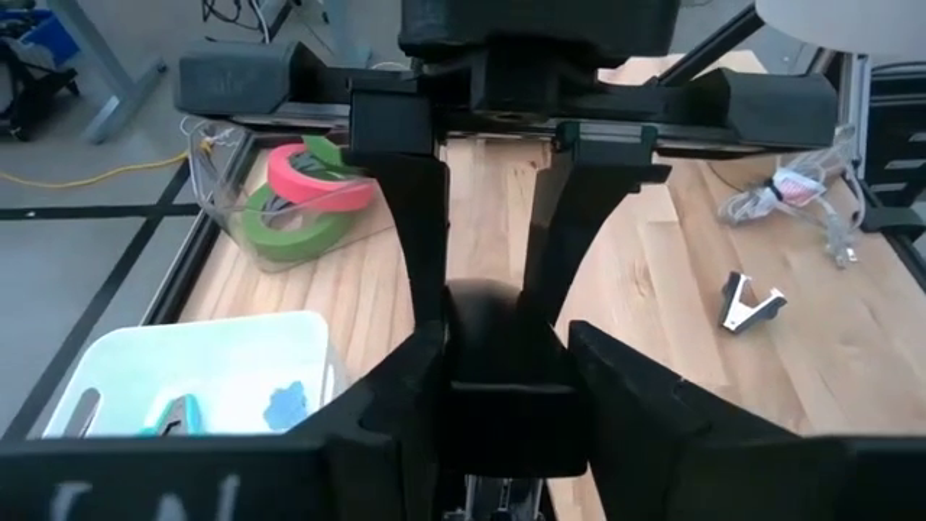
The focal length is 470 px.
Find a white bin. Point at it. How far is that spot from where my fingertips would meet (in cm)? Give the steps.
Where the fingertips would meet: pixel (510, 346), depth: about 11.0 cm
White bin: pixel (188, 368), depth: about 41.0 cm
Ahead = object depth - fingertip depth = 41.0 - 11.0 = 30.0 cm
Right of the fingertips: about -25.5 cm
Down from the fingertips: about 7.3 cm
Straight-line distance = sqrt(ahead^2 + right^2 + down^2) = sqrt(30.0^2 + (-25.5)^2 + 7.3^2) = 40.0 cm
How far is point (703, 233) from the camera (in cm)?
49.4
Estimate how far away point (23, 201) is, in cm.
197.7
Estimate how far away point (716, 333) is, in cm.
42.2
